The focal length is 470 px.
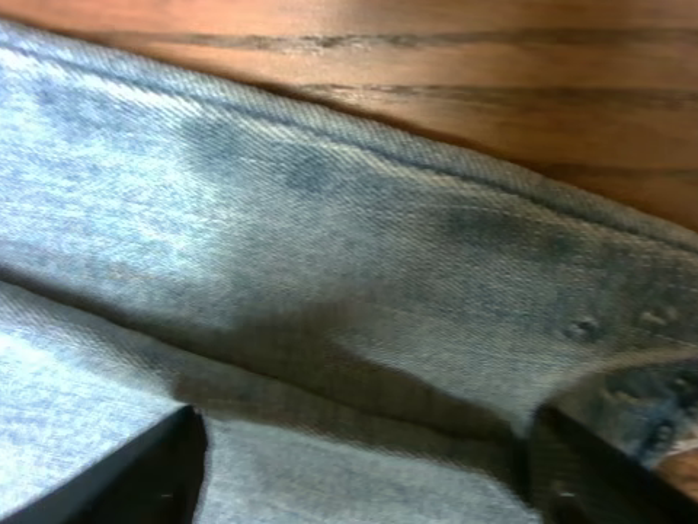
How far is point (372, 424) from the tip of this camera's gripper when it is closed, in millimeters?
3

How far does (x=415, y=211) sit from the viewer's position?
79mm

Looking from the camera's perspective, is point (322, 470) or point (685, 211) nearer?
point (685, 211)

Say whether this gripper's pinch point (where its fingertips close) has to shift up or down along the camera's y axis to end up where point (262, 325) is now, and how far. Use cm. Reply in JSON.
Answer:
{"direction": "up", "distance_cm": 2.2}

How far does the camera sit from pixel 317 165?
0.079 m

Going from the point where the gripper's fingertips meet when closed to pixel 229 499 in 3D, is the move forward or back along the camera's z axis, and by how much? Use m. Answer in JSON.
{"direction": "forward", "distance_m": 0.019}

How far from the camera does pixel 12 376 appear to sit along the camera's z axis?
0.379 ft

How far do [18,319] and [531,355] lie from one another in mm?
106

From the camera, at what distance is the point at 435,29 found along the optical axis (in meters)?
0.067

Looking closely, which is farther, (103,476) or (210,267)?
(210,267)

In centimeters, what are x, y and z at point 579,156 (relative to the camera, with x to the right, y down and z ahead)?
(3.6, -1.6, 7.1)

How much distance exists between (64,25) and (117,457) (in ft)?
0.225

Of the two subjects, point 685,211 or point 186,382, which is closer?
point 685,211

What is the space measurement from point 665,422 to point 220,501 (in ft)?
0.327

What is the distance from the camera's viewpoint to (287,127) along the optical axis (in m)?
0.077

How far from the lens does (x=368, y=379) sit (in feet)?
0.319

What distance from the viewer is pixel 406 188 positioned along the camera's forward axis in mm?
78

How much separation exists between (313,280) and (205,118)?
3.4 centimetres

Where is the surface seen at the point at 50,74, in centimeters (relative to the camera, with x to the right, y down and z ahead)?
(-5.0, -3.2, 8.1)

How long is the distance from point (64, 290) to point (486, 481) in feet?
0.319

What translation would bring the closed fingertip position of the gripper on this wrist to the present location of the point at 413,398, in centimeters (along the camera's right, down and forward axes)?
(1.0, -0.7, 0.1)

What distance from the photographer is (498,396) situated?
9.4cm

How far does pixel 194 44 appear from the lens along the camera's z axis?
7.4 centimetres

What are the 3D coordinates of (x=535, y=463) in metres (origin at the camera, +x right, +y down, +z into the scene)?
(0.037, 0.040, 0.091)

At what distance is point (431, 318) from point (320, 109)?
0.042 meters
